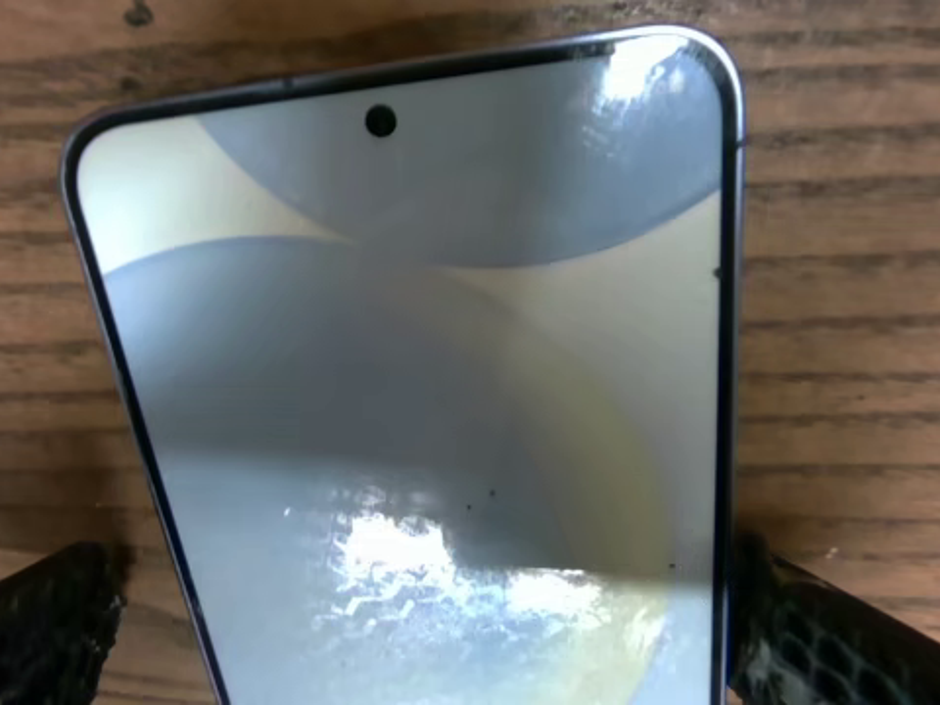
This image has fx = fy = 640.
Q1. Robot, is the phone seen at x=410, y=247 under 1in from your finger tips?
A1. no

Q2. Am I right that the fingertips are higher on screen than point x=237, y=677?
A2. yes

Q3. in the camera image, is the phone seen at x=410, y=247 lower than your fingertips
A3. no

